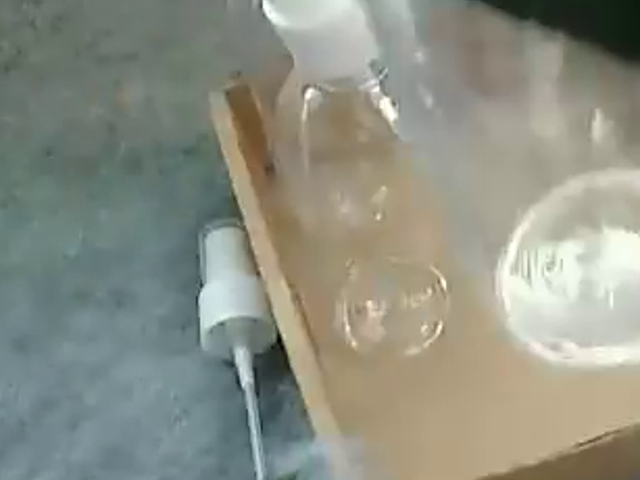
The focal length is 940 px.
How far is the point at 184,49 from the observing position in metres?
0.377

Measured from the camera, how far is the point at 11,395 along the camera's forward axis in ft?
0.961

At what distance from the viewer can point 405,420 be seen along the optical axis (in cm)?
26.4

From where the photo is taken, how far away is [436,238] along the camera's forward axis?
0.985 feet

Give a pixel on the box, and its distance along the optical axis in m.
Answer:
(634, 458), 0.228 m

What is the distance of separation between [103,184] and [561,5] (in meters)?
0.284

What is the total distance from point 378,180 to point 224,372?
8.4 centimetres

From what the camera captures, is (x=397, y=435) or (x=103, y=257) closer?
(x=397, y=435)

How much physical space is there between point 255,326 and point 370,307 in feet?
0.121

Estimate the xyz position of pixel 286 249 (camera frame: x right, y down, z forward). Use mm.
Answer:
(-11, 3, 303)

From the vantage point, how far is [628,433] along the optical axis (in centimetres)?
21.4

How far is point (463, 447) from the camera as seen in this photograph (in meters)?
0.255

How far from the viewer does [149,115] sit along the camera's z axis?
0.358 meters

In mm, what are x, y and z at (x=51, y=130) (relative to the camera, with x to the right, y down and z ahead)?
(-100, -40, 362)

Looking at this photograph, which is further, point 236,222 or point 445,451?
point 236,222

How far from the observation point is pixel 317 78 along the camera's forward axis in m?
0.205

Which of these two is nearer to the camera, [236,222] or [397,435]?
[397,435]

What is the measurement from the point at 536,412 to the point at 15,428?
0.155 m
